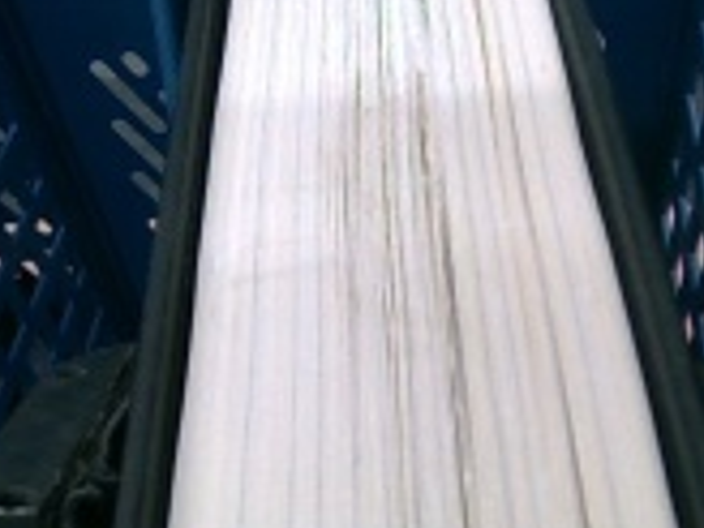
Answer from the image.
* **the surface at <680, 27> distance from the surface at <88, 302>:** 17.8 centimetres
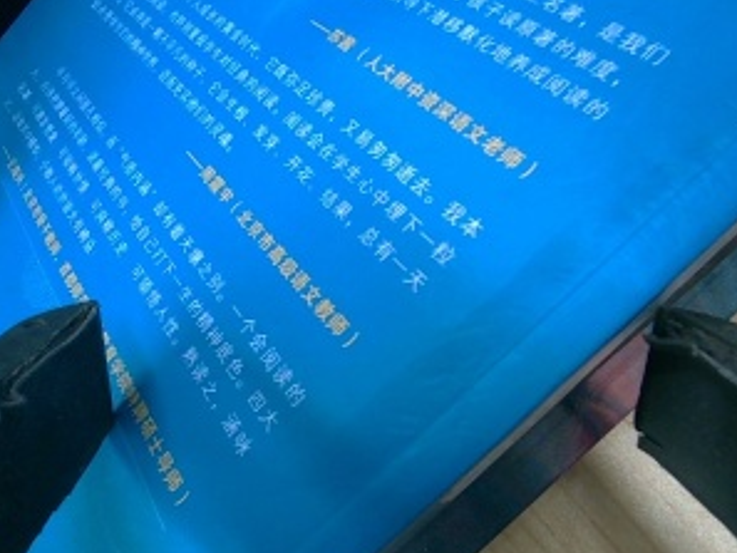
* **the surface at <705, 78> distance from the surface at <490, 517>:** 10.1 centimetres
